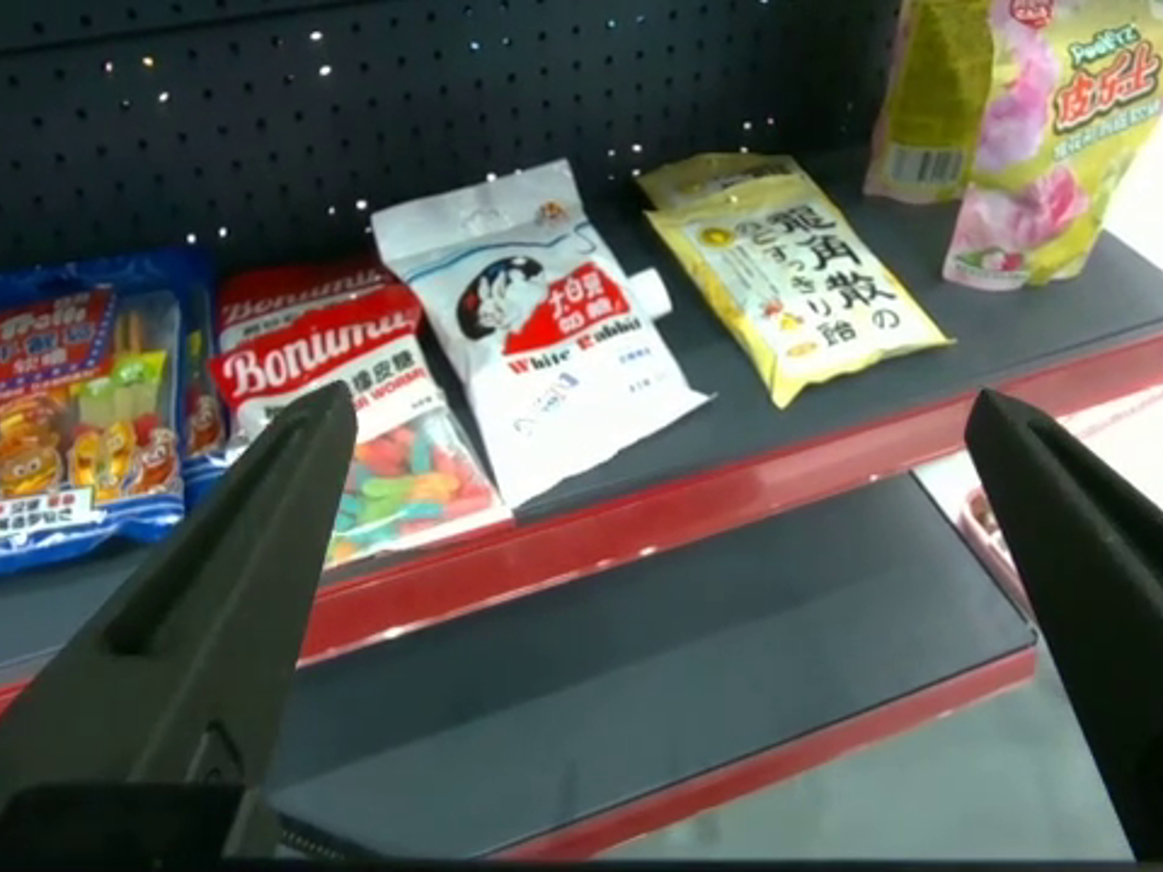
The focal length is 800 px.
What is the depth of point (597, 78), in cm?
57.8
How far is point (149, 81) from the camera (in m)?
0.479
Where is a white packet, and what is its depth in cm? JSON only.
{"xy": [493, 245], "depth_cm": 51.5}
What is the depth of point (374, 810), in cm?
71.4
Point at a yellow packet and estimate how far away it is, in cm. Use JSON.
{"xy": [810, 301], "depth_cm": 51.3}
